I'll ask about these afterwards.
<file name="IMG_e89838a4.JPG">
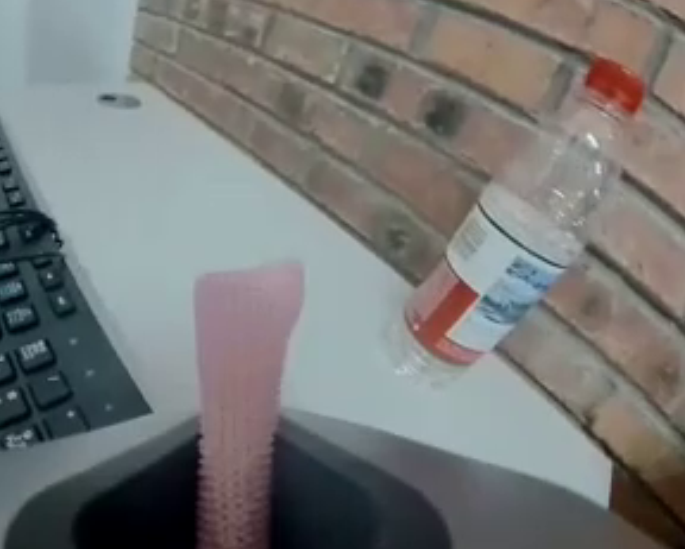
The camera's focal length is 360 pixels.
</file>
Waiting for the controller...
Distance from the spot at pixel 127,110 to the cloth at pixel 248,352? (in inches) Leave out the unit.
19.0
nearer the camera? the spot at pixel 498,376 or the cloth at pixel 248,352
cloth at pixel 248,352
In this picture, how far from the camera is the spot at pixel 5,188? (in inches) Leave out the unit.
6.8
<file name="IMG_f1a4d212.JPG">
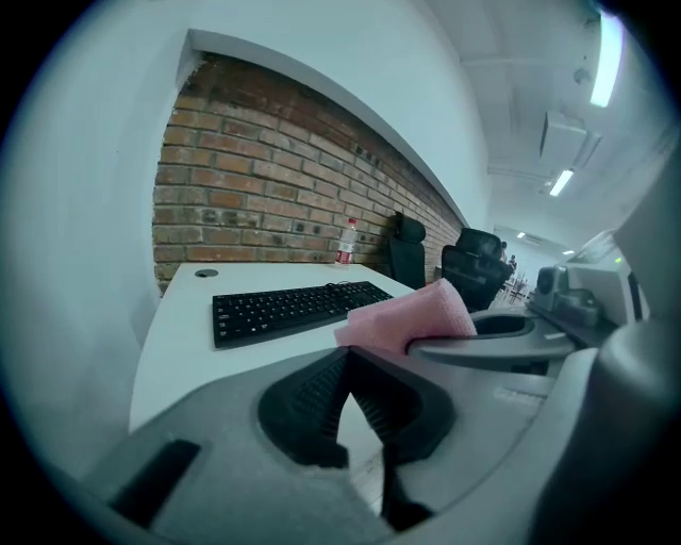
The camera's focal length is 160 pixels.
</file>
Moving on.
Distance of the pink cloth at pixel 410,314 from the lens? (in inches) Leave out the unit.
4.0
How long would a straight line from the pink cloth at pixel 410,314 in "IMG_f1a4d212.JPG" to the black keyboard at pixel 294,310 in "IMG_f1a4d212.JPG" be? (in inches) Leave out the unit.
9.5
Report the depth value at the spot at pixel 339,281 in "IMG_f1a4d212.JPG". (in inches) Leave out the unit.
22.3
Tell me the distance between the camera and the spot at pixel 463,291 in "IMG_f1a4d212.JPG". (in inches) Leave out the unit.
41.3
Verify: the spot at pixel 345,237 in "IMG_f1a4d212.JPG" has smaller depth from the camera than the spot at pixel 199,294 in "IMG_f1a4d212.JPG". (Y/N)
N
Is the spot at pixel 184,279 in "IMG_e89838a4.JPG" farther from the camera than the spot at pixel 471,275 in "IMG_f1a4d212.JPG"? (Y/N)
N
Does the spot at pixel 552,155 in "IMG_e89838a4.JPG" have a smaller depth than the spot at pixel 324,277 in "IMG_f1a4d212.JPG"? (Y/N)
Y
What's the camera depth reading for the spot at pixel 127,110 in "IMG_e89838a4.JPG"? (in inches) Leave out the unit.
15.9
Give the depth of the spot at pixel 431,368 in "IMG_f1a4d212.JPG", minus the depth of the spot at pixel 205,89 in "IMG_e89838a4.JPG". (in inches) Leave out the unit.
-14.9
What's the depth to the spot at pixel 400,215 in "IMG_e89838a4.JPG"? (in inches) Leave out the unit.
13.9
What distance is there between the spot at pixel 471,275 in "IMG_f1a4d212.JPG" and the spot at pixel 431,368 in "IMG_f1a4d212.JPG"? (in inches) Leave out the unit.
48.9
